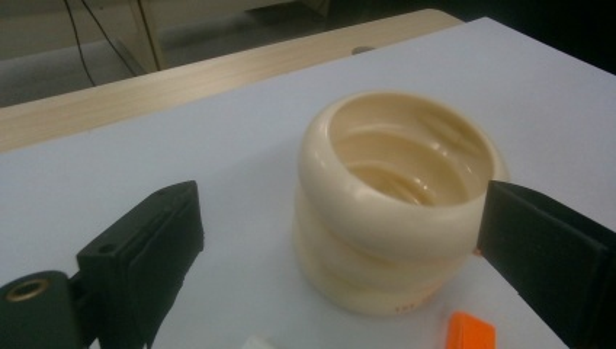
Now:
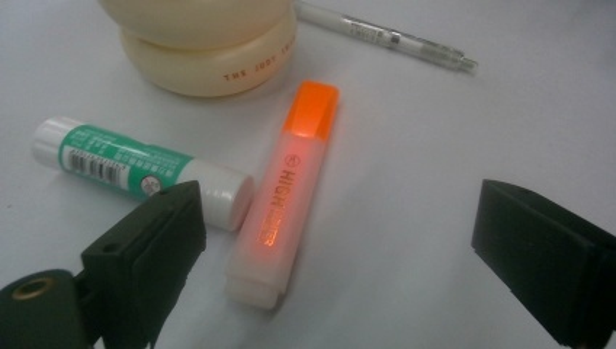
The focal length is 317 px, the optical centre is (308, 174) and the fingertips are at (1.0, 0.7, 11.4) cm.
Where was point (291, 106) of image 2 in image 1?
[447, 332]
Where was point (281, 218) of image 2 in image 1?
out of view
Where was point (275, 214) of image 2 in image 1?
out of view
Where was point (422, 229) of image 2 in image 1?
out of view
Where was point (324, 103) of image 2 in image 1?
[488, 341]
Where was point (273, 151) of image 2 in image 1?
out of view
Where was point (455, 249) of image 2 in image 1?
out of view
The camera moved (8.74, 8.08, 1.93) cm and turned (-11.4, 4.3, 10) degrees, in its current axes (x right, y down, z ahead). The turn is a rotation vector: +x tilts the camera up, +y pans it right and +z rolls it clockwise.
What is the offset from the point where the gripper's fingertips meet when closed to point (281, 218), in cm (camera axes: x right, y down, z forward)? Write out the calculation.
In image 1: out of view, so can't triangulate
Depth ≈ 13.6 cm
Right of the camera = (x − centre x) × depth / focal length = (281 − 308) × 13.6 / 317 = -1.2 cm
Down from the camera = (y − centre y) × depth / focal length = (218 − 174) × 13.6 / 317 = 1.9 cm
From the fingertips = (right, down, depth) − fingertips = (-1.2, 1.9, 13.6) − (1.0, 0.7, 11.4) = (-2.2, 1.2, 2.2) cm
If I closed now, would that point be between the fingertips? no
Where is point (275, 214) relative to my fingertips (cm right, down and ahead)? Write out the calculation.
In image 1: out of view, so can't triangulate
Depth ≈ 13.7 cm
Right of the camera = (x − centre x) × depth / focal length = (275 − 308) × 13.7 / 317 = -1.4 cm
Down from the camera = (y − centre y) × depth / focal length = (214 − 174) × 13.7 / 317 = 1.7 cm
From the fingertips = (right, down, depth) − fingertips = (-1.4, 1.7, 13.7) − (1.0, 0.7, 11.4) = (-2.4, 1.0, 2.3) cm
If I closed now, would that point be between the fingertips? no
